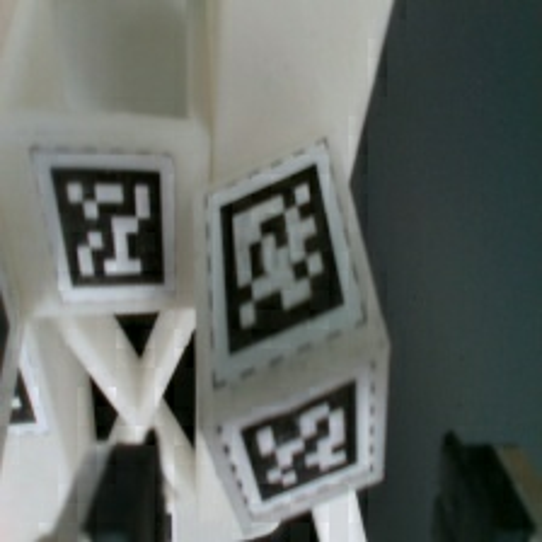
Give the range difference of the spot at pixel <475, 291> relative to the spot at pixel <15, 441>. Reply in plain English. -> In this image, the spot at pixel <475, 291> is behind the spot at pixel <15, 441> by roughly 11.0 cm.
what's the real distance the spot at pixel <410, 301> to the spot at pixel <281, 465>
Reply in plain English. -> From the spot at pixel <410, 301> to the spot at pixel <281, 465> it is 15.6 cm.
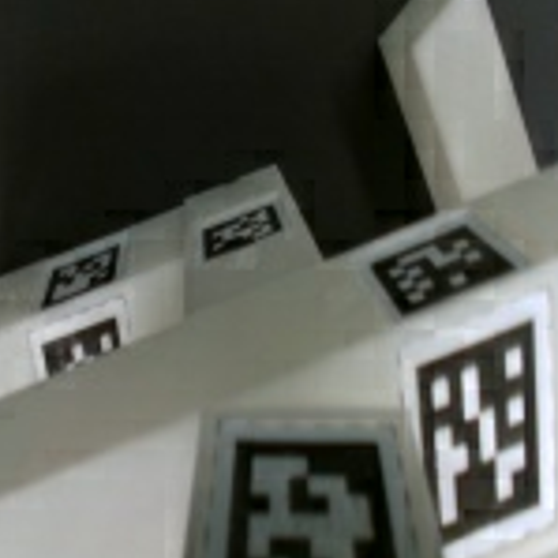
Give the range difference of the spot at pixel <181, 155> relative to the spot at pixel <312, 380>. Reply in plain English. -> In this image, the spot at pixel <181, 155> is behind the spot at pixel <312, 380> by roughly 8.5 cm.
what's the real distance the spot at pixel <9, 323> to the spot at pixel <129, 219>
Reply in plain English. -> From the spot at pixel <9, 323> to the spot at pixel <129, 219> it is 4.6 cm.
